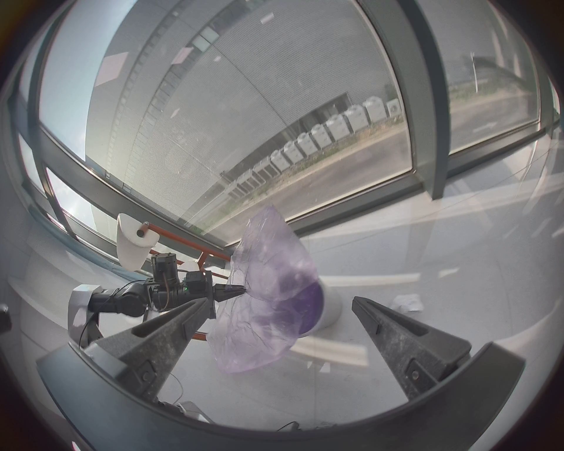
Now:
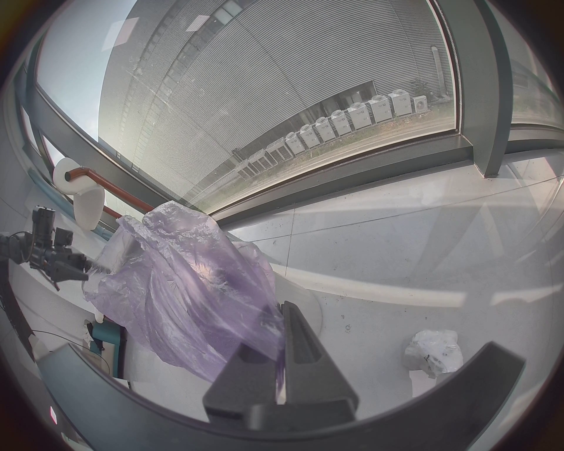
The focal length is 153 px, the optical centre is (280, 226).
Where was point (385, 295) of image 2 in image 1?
[373, 281]
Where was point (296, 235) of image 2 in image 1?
[313, 254]
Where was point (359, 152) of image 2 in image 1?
[348, 194]
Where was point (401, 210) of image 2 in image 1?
[377, 231]
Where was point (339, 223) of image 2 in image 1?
[340, 243]
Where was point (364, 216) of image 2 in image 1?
[355, 237]
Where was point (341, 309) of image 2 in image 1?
[350, 293]
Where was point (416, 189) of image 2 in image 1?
[386, 215]
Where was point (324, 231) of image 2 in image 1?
[331, 249]
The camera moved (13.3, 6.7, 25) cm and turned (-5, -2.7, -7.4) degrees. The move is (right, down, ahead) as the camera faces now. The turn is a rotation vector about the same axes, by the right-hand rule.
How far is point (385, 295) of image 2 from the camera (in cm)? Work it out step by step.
Match in image 1: (373, 281)
Lens distortion: too large to triangulate
Estimated depth ≈ 27.3 cm
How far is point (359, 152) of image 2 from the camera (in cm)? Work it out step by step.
Match in image 1: (348, 194)
Lens distortion: too large to triangulate
Estimated depth ≈ 42.6 cm
